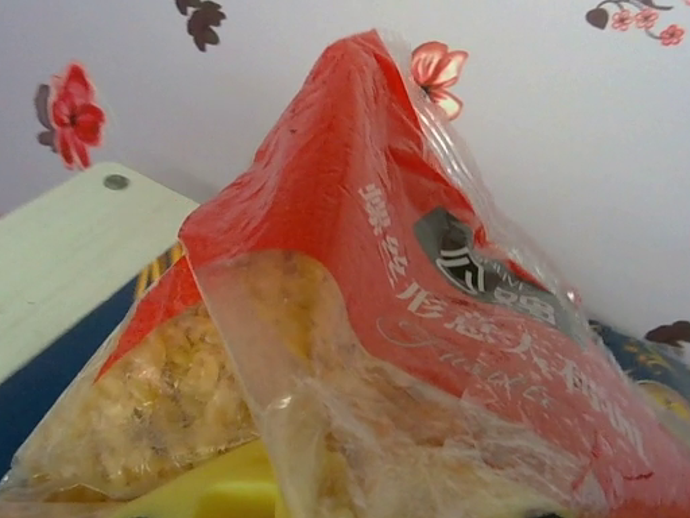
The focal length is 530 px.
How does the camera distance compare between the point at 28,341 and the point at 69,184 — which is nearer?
the point at 28,341

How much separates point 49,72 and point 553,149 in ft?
1.55

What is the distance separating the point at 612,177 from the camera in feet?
1.26

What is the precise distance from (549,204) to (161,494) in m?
0.39

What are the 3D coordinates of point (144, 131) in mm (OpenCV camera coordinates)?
(-195, -124, 500)

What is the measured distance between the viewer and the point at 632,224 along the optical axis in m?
0.39

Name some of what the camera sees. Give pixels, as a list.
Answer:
- crinkly red-and-clear pasta bag (430, 331)

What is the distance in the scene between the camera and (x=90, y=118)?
51.5 cm

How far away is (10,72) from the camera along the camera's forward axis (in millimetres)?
520

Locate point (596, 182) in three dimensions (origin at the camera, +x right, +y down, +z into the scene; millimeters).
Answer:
(184, -56, 389)

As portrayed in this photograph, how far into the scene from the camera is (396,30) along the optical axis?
0.38 meters

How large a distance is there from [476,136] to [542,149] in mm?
49

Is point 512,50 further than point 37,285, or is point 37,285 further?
point 512,50

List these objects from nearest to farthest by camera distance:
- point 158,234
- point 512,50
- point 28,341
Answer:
point 28,341 → point 158,234 → point 512,50

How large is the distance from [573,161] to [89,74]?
438 millimetres

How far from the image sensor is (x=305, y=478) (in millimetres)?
72

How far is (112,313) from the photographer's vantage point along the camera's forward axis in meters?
0.18

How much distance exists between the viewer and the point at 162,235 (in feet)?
0.90
